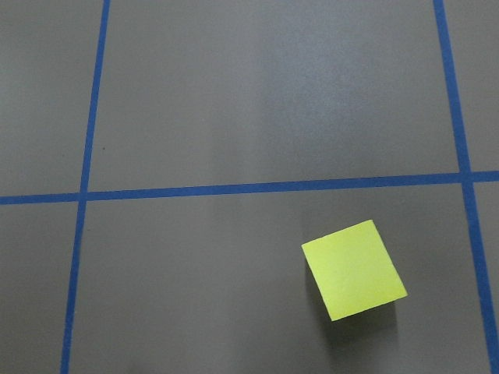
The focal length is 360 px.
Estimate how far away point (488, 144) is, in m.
0.336
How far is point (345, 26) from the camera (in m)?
0.395
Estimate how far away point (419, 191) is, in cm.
33.9
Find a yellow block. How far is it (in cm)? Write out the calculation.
Position in the image: (357, 280)
Opposite edges: (339, 231), (369, 308)
Size in the image = sqrt((369 - 339)^2 + (308 - 231)^2) = 83 px
True size ≈ 6.1 cm
Depth = focal length * true size / size in the image = 360 * 6.1 / 83 = 26.5 cm
